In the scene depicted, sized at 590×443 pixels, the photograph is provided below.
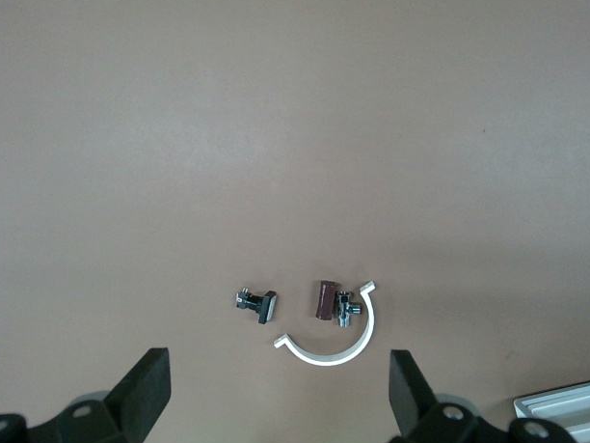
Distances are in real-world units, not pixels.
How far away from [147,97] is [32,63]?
0.199 m

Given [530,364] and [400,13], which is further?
[530,364]

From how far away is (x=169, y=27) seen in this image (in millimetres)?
607

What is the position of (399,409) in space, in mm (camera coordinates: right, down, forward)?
(38, 68, 131)

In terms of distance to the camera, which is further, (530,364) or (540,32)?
(530,364)

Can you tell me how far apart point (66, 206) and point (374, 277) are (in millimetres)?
542

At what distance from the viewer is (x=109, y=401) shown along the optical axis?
11.4cm

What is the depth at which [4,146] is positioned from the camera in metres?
0.643

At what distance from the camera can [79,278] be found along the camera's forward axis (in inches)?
25.94

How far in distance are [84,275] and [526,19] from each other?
839 mm

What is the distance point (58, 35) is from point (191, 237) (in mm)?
393

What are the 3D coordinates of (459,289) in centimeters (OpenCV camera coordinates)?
(27.8, 11.4, 62.1)

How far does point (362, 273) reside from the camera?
0.628 meters

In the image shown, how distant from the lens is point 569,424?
23.83 inches

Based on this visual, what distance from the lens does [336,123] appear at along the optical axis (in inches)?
23.85

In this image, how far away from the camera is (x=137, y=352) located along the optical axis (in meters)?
0.666

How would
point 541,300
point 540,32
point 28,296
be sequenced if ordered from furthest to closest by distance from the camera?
point 28,296
point 541,300
point 540,32

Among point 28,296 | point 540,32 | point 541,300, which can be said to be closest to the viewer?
point 540,32

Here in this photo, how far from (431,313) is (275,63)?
488 mm

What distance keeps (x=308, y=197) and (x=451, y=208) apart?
0.237 meters

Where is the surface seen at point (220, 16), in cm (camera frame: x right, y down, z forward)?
(-11.9, -32.6, 60.0)

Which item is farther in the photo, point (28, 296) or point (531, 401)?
point (28, 296)

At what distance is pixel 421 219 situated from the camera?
2.011 feet
